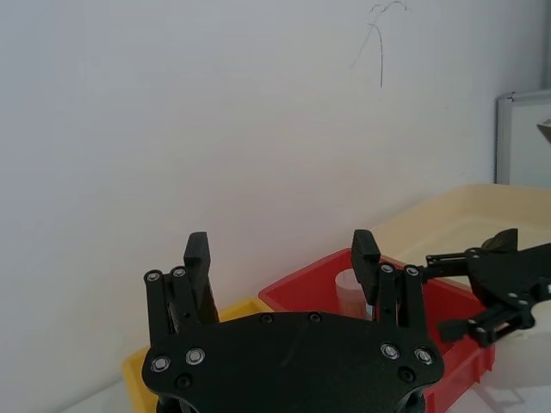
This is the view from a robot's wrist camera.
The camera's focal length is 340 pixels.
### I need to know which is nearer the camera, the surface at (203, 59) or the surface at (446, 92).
The surface at (203, 59)

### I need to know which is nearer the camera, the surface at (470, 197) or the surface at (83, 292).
The surface at (83, 292)

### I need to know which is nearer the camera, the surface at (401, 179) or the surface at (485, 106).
The surface at (401, 179)

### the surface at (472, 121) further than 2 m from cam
No

